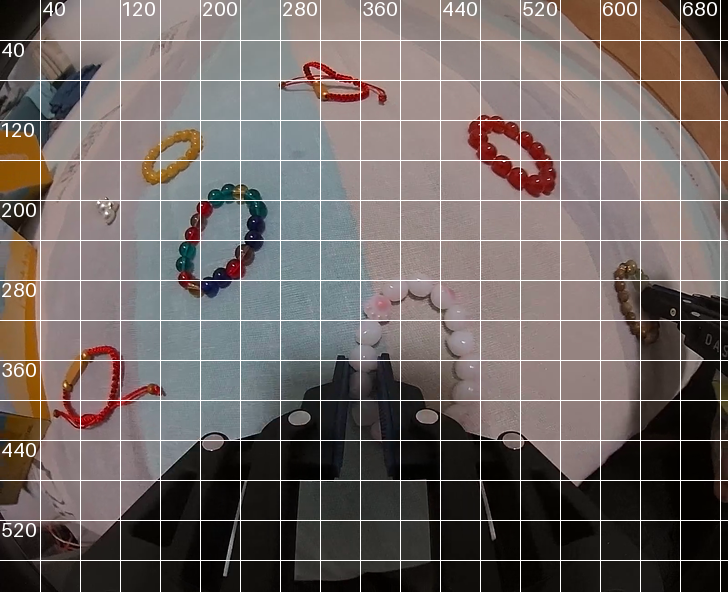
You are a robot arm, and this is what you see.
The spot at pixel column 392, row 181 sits 0.13 metres from the camera.
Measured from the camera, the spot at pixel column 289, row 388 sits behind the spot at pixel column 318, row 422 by 0.03 metres.
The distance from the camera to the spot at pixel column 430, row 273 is 0.12 metres.
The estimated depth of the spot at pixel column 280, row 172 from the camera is 0.14 metres.
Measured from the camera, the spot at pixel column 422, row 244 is 0.12 metres away.
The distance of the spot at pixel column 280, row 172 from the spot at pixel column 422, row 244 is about 0.08 metres.
